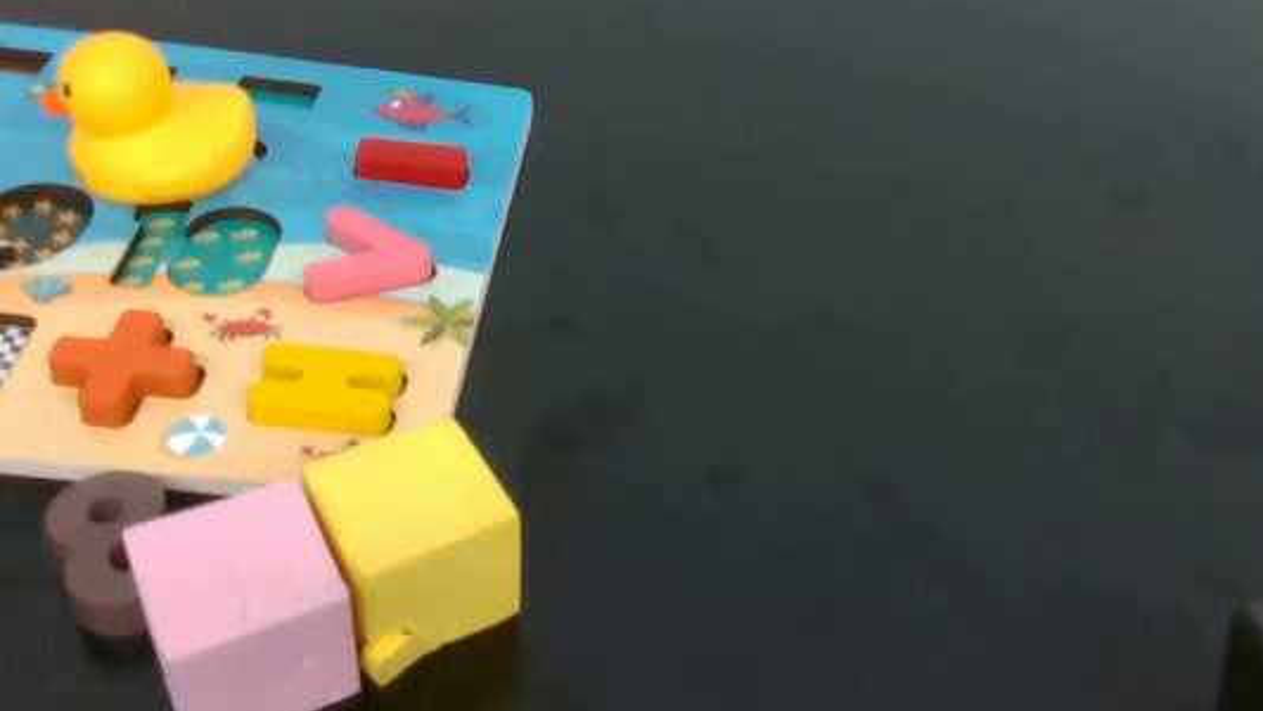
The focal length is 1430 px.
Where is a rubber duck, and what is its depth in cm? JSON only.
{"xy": [148, 117], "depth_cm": 38.5}
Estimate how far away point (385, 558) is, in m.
0.287
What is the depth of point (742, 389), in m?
0.382
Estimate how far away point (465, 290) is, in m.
0.392
